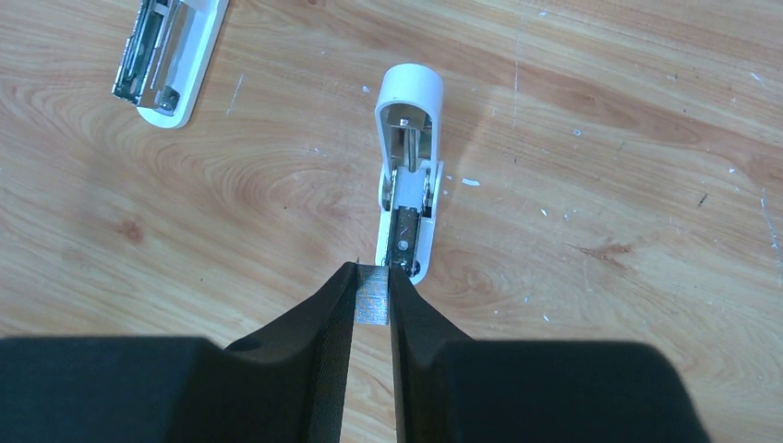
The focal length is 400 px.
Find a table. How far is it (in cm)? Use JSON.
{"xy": [601, 185], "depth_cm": 18.7}
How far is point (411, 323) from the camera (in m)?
0.088
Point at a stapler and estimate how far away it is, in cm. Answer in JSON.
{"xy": [405, 166], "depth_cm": 17.8}
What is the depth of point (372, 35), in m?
0.194
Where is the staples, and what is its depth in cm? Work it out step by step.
Position in the image: (372, 305)
Edge pixels: (371, 266), (371, 324)
Size in pixels = 324 - 266 = 58 px
True size ≈ 2.1 cm
Depth = focal length × true size / size in pixels = 400 × 2.1 / 58 = 14.5 cm
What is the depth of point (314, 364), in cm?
6.4
